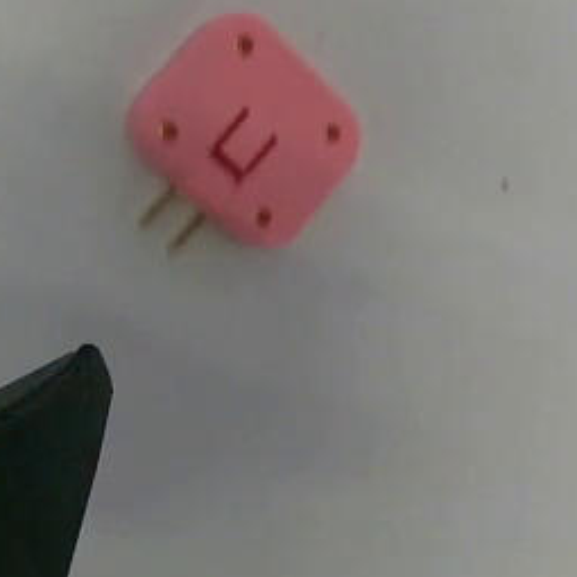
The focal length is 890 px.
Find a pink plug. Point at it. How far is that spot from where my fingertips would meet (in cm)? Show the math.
Where the fingertips would meet: at (348, 378), depth ≈ 14.9 cm
Pink plug: at (247, 132), depth ≈ 27.5 cm
Ahead = object depth - fingertip depth = 27.5 - 14.9 = 12.6 cm
Right of the fingertips ≈ -3.6 cm
Down from the fingertips ≈ -6.1 cm
Total distance = sqrt(ahead^2 + right^2 + down^2) = sqrt(12.6^2 + (-3.6)^2 + (-6.1)^2) = 14.5 cm
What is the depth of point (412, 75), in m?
0.314
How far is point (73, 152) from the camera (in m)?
0.266
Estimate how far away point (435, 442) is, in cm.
34.3
